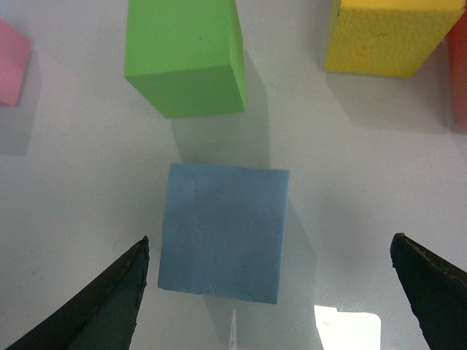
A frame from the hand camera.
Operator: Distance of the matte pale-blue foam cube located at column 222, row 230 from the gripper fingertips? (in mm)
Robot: 35
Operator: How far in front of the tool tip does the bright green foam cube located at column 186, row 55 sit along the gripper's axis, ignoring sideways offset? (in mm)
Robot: 94
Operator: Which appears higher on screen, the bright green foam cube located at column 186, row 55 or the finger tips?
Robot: The bright green foam cube located at column 186, row 55
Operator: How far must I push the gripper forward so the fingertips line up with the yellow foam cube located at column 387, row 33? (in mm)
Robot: 107
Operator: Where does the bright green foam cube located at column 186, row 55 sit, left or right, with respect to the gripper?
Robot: left
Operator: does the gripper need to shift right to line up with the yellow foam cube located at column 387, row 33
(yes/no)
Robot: Yes
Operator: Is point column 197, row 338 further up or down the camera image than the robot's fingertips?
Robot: Down
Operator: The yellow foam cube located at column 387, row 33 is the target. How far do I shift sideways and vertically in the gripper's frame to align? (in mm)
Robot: right by 78, up by 60
